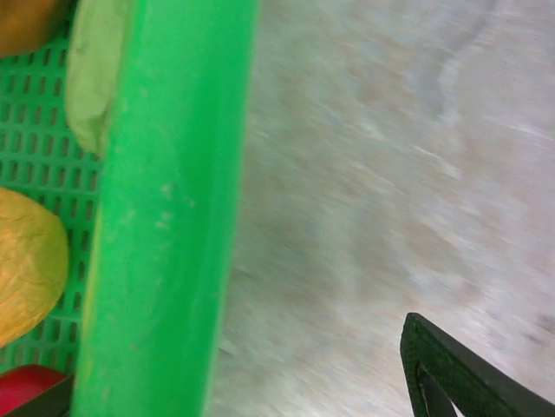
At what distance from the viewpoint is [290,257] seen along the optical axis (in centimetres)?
13.1

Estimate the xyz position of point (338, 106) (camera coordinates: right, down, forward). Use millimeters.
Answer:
(22, -40, 131)

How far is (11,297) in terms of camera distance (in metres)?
0.101

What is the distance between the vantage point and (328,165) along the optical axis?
0.428 ft

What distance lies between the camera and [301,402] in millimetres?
129

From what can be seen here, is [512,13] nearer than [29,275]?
No

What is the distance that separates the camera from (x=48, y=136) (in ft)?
0.420

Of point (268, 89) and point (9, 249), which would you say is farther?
point (268, 89)

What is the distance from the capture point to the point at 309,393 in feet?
0.421

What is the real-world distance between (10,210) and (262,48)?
0.104m

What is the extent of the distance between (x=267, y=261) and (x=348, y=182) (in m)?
0.043

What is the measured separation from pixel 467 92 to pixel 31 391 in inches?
7.36

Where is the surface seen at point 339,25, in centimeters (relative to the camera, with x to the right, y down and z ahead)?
(2.3, -7.2, 13.2)

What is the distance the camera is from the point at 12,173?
128mm

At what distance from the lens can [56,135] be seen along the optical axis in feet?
0.419

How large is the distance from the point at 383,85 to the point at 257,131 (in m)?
0.052

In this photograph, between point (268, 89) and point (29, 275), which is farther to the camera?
point (268, 89)

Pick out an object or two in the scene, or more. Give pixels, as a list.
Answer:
- green basket (165,217)
